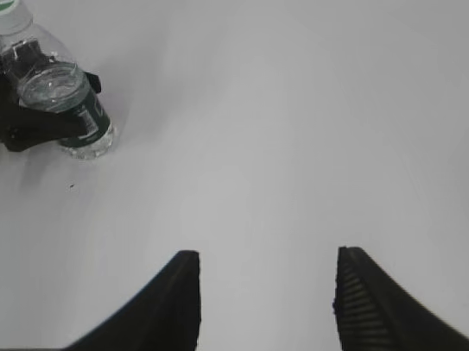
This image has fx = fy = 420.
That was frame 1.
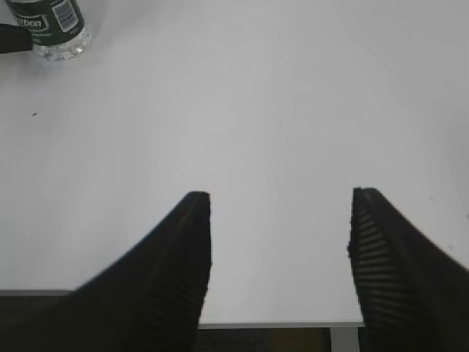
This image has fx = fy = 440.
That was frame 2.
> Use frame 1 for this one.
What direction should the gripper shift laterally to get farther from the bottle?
Right
